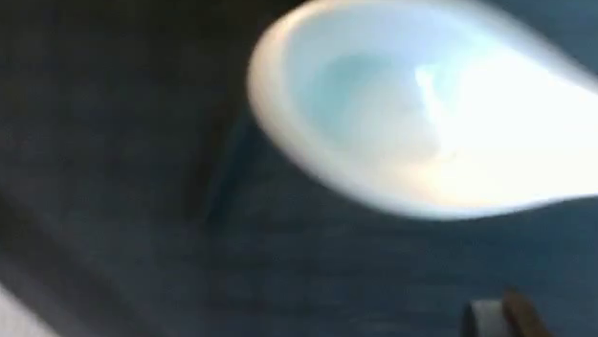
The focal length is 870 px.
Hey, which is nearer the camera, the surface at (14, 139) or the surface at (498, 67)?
surface at (498, 67)

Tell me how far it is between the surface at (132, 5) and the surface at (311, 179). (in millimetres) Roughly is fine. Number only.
50

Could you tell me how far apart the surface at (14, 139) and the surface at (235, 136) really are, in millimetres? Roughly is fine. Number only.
45

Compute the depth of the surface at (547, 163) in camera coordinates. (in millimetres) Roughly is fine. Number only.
166

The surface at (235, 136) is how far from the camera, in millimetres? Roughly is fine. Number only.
179

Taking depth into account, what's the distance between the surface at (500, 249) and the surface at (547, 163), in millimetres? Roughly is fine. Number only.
27

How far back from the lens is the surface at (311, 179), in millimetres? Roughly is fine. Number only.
182

